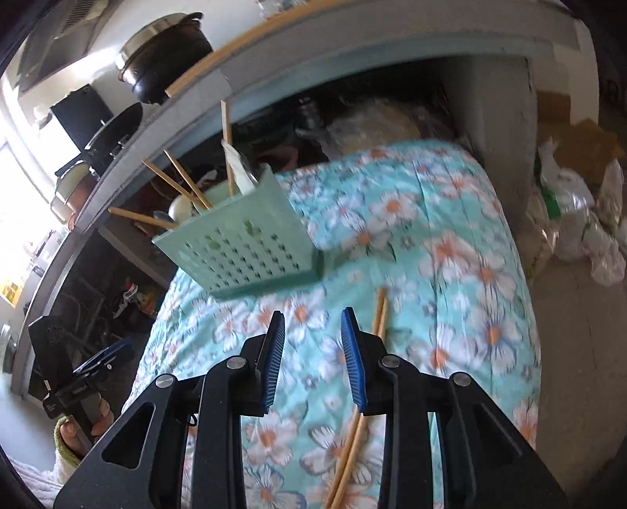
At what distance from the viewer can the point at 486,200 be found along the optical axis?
24.4 centimetres

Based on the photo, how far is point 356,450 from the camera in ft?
0.51

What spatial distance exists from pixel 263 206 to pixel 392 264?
147mm

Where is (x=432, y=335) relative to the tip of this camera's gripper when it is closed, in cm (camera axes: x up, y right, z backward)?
(-3.3, 10.8, -6.0)

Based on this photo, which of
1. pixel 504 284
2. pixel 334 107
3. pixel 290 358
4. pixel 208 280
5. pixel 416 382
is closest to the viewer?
pixel 416 382

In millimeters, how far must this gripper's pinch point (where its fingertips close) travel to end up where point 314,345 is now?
122

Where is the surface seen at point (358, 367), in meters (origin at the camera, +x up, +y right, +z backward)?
(-0.037, 0.016, -0.076)

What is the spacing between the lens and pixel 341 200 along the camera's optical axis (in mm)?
361

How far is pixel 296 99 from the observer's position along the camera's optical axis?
2.284ft

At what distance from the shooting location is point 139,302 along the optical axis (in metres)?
1.01

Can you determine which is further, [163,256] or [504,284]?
[163,256]

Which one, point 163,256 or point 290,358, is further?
point 163,256

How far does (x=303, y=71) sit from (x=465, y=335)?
0.38 meters

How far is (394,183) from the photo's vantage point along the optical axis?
33.1cm

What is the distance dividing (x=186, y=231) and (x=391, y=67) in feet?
2.46

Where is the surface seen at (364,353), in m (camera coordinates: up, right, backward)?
(-0.035, 0.020, -0.082)

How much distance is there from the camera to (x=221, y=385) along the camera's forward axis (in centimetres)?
6.5

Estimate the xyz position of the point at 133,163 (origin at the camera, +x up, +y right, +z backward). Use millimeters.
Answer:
(225, -417, -421)

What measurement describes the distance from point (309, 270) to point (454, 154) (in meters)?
0.30

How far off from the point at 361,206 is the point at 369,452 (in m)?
0.30

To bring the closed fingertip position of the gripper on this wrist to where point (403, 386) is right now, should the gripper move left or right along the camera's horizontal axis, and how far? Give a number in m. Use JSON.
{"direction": "right", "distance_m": 0.027}

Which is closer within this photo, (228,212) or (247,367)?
(247,367)

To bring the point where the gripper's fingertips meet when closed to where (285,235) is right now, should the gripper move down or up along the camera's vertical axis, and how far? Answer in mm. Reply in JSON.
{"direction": "up", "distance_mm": 61}

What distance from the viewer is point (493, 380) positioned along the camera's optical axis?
0.449 feet

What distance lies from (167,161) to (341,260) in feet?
1.50

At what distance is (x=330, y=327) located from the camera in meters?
0.24

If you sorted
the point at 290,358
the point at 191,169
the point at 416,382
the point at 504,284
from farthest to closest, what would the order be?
the point at 191,169 > the point at 290,358 > the point at 504,284 > the point at 416,382
